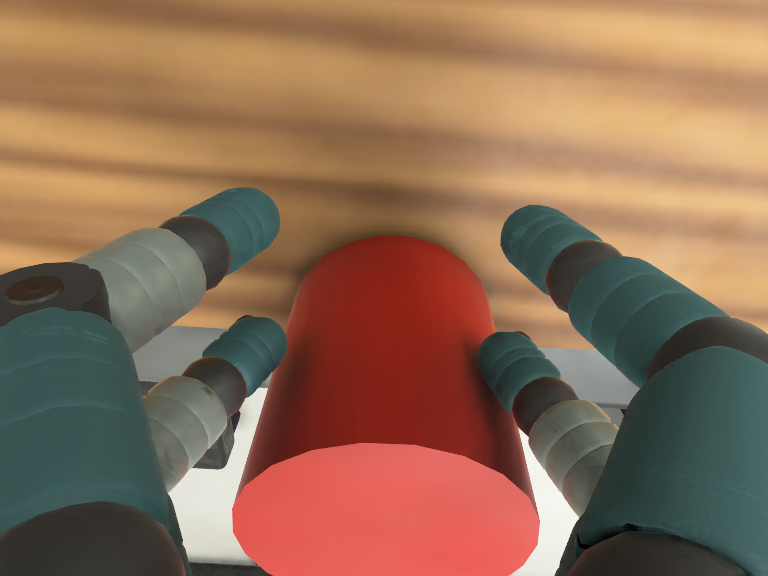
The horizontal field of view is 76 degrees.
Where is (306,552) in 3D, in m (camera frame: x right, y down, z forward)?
(-0.021, 0.072, 0.135)

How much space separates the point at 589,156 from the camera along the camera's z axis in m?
0.17

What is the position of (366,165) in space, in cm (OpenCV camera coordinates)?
(-0.6, -4.2, 16.9)

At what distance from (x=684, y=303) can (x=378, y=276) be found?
0.09 m

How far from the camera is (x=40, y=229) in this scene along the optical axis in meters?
0.18

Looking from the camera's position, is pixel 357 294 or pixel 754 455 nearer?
pixel 754 455

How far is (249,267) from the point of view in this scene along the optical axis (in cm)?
19.2

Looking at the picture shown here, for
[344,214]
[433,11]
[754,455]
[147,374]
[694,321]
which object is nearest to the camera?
[754,455]

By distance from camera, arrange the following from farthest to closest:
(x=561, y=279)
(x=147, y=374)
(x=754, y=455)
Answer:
(x=147, y=374)
(x=561, y=279)
(x=754, y=455)

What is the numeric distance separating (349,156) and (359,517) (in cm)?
11.1

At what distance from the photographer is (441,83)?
15.4cm

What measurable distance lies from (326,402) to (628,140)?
0.13 metres

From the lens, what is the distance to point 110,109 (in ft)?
0.53

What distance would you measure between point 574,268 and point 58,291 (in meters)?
0.09

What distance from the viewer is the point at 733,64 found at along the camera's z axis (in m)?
0.15

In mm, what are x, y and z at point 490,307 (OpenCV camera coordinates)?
(43, 8, 198)

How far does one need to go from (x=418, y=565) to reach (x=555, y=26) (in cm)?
16.0

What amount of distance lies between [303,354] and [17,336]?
0.271 feet

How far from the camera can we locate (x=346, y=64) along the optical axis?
0.499ft

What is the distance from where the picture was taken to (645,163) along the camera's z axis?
0.543 ft

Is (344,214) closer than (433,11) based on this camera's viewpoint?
No

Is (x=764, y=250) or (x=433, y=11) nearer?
(x=433, y=11)

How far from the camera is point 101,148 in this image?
0.552ft
